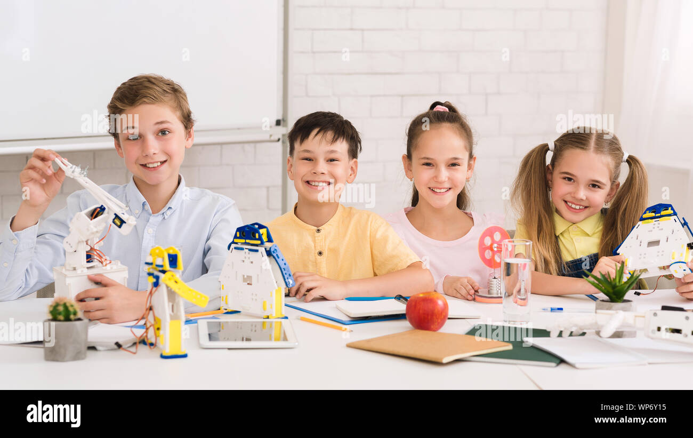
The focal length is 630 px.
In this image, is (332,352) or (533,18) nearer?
(332,352)

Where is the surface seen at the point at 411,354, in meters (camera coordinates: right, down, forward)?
(0.12, 0.24, 1.13)

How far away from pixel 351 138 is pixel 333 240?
321 mm

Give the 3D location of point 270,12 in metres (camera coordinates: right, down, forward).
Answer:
(-0.37, -1.01, 3.11)

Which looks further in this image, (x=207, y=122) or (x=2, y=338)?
(x=207, y=122)

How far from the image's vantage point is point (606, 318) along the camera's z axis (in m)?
1.20

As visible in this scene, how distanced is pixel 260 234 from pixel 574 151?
1129 millimetres

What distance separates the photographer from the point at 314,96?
11.4 feet

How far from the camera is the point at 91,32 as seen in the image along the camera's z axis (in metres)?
2.67

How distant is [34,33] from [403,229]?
1697 mm

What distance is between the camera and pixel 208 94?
9.94ft

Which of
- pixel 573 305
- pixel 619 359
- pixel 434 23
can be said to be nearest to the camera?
pixel 619 359

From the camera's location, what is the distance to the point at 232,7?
302cm

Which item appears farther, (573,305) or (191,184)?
(191,184)

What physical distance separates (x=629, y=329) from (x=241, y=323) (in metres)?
0.79

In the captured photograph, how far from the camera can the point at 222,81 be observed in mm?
3062

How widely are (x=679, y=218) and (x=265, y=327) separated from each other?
1.11 metres

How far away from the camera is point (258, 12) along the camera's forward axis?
121 inches

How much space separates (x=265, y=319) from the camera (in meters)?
1.36

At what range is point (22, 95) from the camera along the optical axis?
2.53 meters

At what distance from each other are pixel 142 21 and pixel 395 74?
1409 millimetres

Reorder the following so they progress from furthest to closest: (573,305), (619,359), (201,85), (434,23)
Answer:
(434,23) → (201,85) → (573,305) → (619,359)

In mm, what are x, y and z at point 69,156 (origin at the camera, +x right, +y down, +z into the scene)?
(-1335, -301, 3051)
